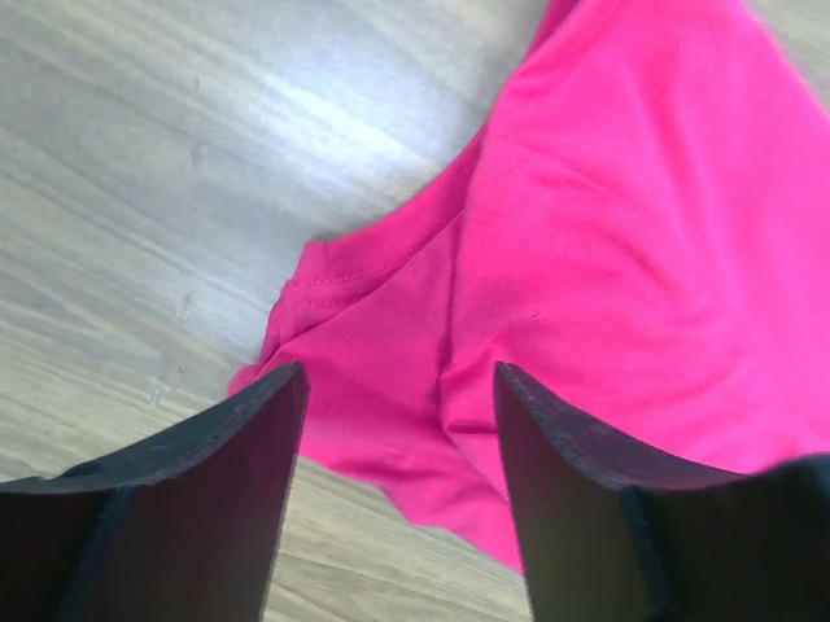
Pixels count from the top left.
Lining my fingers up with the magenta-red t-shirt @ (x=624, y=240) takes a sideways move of 0.085 m right.
